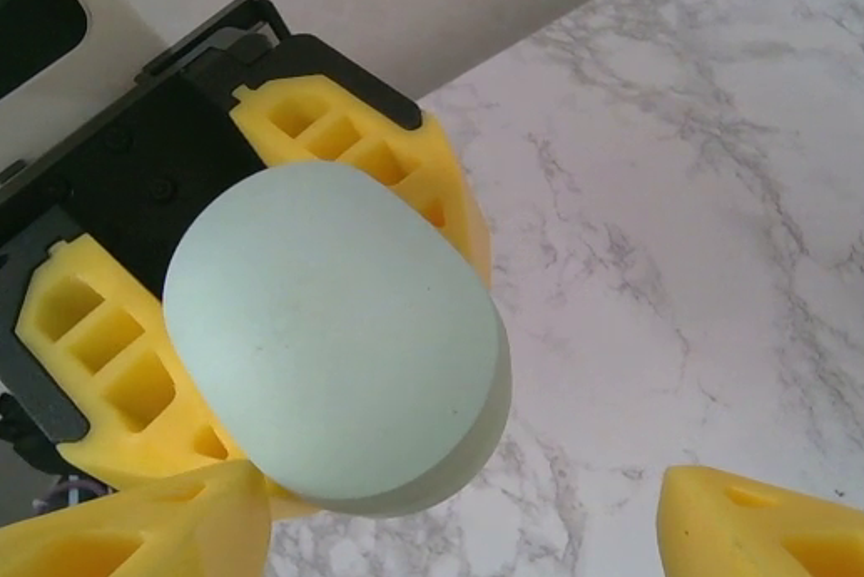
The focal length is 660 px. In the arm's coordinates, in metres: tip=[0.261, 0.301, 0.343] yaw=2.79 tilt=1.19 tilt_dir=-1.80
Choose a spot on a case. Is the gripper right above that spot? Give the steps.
Case: at (336, 337)
Where the gripper would land: (464, 491)
Gap right in the picture ≈ -0.009 m
Gap up in the picture ≈ 0.013 m
Picture right, in the arm's axes = (cos(yaw), sin(yaw)) = (cos(2.79), sin(2.79)) = (-0.939, 0.344)
Picture up, in the arm's axes = (-sin(yaw), cos(yaw)) = (-0.344, -0.939)
Move = gap right × picture right + gap up × picture up = -0.009 × (-0.939, 0.344) + 0.013 × (-0.344, -0.939) = (0.004, -0.015) m
Target = tip + move = (0.261, 0.301) + (0.004, -0.015) = (0.265, 0.286) m
Length of the move = √(0.004² + (-0.015)²) = 0.016 m
Lined up (within 0.02 m)? 0.016 < 0.02, so yes
